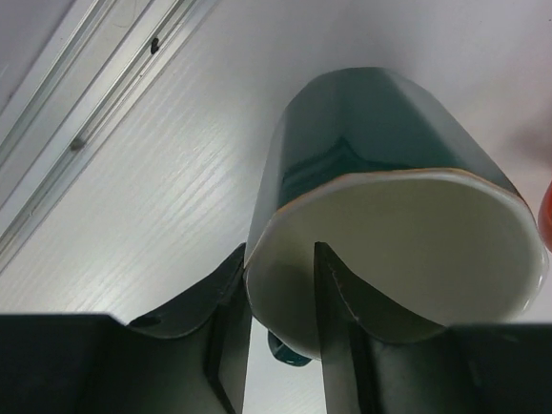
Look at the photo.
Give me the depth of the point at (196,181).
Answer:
approx. 211 millimetres
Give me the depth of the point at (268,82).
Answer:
approx. 187 millimetres
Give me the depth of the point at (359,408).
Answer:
approx. 60 millimetres
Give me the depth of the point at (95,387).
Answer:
approx. 31 millimetres
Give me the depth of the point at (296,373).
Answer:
approx. 280 millimetres
